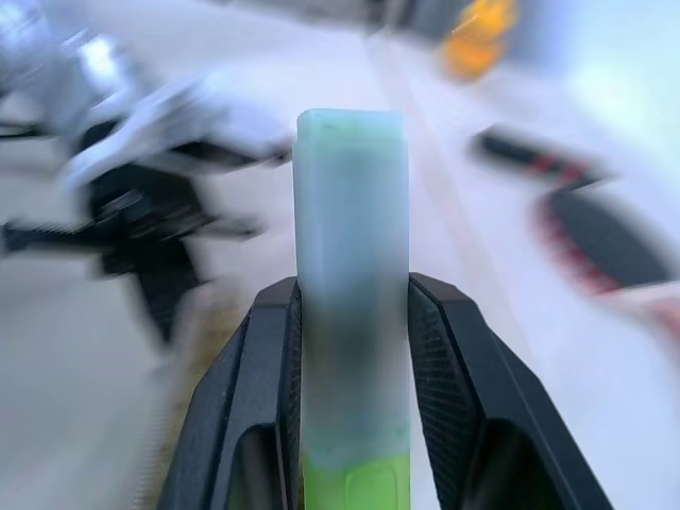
When pixel [494, 344] and the green marker at [351, 267] are compared by distance to the camera, the closer is pixel [494, 344].
From the look of it, pixel [298, 410] is 7.1 cm from the camera.
Relative to the camera, pixel [85, 244] sits at a depth of 18.2 cm.
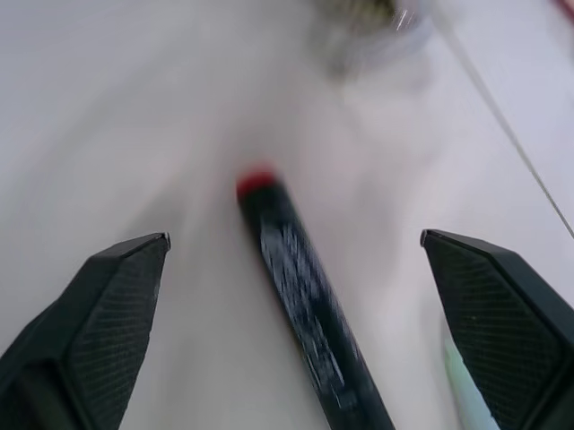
When the marker at [296, 305] and pixel [508, 356] are compared by distance to the camera, the closer is pixel [508, 356].
From the look of it, pixel [328, 297] is 13.8 cm from the camera.
Relative to the camera, pixel [70, 307] sits at a depth of 6.2 cm.
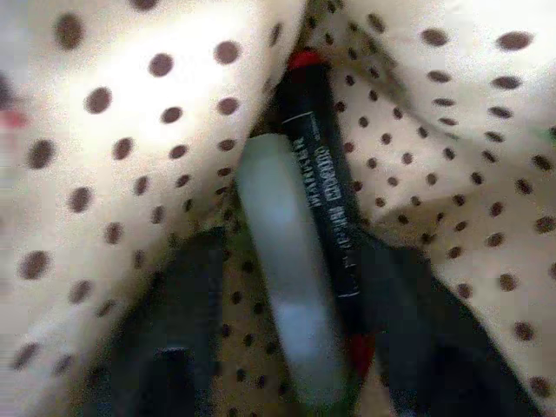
When pixel [318, 307] and pixel [122, 334] are compared by distance to the camera, the closer is pixel [122, 334].
From the look of it, the pale greyish pen at [291, 278] is 10.4 cm from the camera.
Relative to the camera, the marker at [326, 200] sits at a depth of 11.1 cm.
